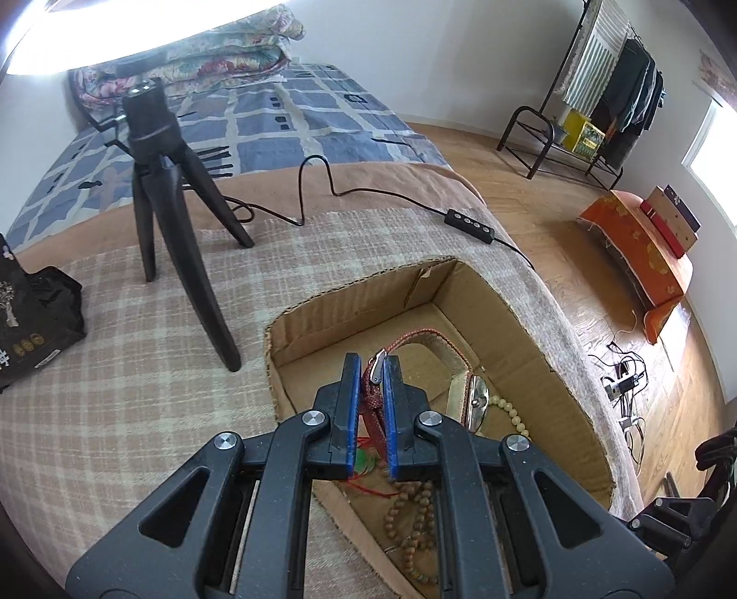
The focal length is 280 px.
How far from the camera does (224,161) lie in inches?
14.68

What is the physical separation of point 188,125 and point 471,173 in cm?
117.4

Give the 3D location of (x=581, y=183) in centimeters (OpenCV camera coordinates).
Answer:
(175.6, -88.7, 174.5)

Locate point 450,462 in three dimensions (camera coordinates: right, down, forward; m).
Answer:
(0.021, 0.044, 0.060)

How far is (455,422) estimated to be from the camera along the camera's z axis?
0.251ft

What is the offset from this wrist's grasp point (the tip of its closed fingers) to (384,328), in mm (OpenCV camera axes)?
(13, -3, 105)

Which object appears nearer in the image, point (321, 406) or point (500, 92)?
point (321, 406)

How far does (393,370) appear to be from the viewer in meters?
0.107

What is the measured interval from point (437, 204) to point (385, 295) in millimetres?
218

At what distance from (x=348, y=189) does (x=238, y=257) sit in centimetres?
16.9

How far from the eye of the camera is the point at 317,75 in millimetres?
834

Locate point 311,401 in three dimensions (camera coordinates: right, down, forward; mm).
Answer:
(-41, 78, 187)

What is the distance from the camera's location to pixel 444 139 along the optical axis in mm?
1397

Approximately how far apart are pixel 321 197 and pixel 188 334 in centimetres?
21.9

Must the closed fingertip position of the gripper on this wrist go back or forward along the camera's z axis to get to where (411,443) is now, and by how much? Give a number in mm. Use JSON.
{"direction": "back", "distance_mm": 58}

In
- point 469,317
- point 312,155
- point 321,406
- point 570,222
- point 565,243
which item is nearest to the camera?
point 321,406

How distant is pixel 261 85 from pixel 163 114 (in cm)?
79.9

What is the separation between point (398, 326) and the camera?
9.42 inches

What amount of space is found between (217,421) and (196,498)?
5.59 inches

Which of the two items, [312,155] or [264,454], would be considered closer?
[264,454]

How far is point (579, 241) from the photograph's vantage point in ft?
3.633

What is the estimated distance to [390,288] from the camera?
0.686 feet

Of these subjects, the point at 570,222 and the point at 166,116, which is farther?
the point at 570,222

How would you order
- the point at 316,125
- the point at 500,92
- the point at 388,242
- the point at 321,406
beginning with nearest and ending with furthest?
1. the point at 321,406
2. the point at 388,242
3. the point at 316,125
4. the point at 500,92

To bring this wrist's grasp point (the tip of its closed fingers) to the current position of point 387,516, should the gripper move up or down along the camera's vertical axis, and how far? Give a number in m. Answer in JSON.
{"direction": "down", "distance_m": 0.116}

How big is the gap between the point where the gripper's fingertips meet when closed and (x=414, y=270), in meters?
0.098

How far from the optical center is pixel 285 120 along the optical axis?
0.508 metres
